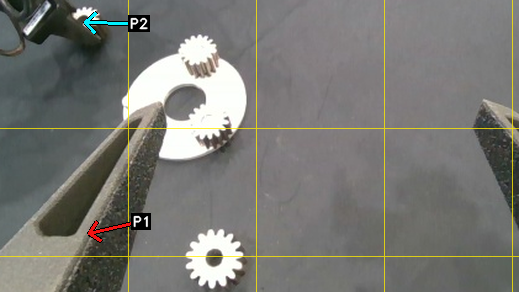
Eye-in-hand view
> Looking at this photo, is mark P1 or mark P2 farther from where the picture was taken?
Mark P2 sits farther back.
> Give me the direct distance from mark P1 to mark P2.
roughly 0.483 m
